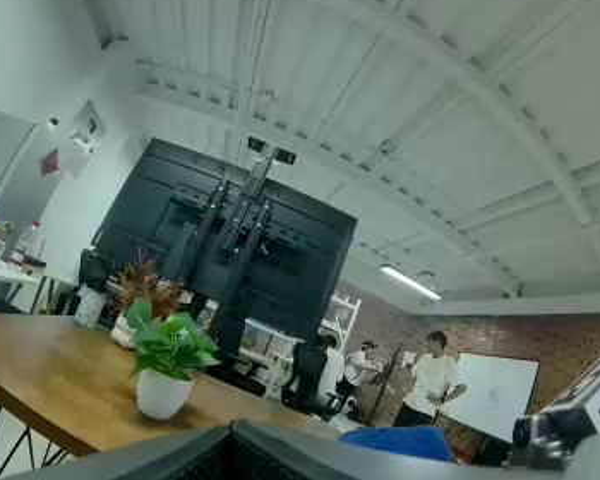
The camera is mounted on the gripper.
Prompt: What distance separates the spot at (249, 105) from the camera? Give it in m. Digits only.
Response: 2.57

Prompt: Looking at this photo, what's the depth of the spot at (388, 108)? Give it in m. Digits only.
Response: 2.27

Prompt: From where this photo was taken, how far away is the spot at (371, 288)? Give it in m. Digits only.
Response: 4.82

